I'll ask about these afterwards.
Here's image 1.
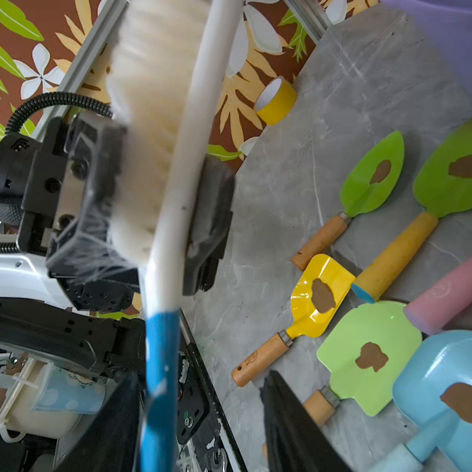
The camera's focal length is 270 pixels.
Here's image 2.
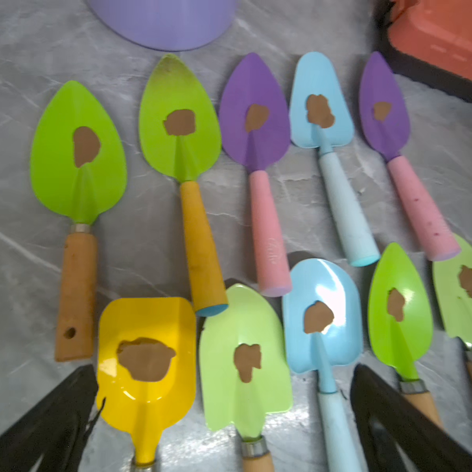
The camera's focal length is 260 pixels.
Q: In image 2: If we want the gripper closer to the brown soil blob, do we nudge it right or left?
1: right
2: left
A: 2: left
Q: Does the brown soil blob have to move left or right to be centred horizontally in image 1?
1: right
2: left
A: 2: left
